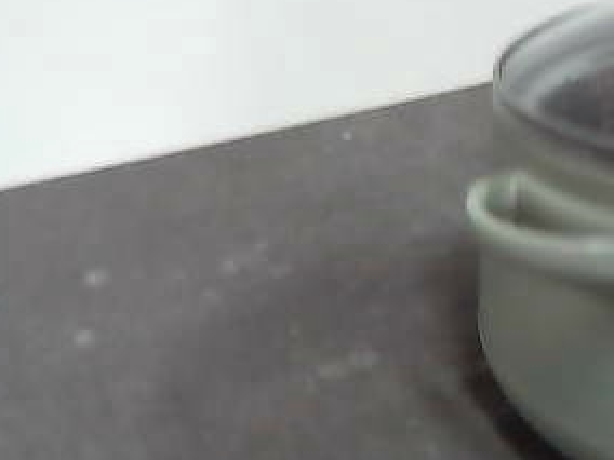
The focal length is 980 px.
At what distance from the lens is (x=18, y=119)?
2.387 ft

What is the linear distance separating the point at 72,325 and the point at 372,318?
0.531 ft

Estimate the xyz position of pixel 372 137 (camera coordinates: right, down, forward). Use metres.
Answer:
(0.048, -0.068, 0.747)

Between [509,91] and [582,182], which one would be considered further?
[509,91]

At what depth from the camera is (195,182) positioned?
27.56 inches

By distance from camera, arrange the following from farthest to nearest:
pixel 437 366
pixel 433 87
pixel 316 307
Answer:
pixel 433 87, pixel 316 307, pixel 437 366

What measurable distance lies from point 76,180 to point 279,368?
328mm

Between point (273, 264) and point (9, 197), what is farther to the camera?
point (9, 197)

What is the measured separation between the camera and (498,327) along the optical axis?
381 millimetres

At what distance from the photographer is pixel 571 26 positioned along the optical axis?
0.428 m

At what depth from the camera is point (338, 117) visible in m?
0.797

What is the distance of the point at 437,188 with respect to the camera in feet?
2.120

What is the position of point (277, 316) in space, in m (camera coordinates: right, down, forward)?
(-0.015, 0.045, 0.513)

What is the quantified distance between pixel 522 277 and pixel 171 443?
167 mm

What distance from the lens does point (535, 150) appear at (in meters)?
0.336

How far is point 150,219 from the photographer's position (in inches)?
25.57

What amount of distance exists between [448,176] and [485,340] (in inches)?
10.79

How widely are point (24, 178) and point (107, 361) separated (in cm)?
30.4

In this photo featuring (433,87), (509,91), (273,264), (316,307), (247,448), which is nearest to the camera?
(509,91)

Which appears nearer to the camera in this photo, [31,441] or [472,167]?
[31,441]

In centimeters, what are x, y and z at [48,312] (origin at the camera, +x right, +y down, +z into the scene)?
(-14.5, 4.6, 54.0)

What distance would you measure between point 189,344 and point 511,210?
0.212 m

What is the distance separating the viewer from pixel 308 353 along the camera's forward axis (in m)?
0.477
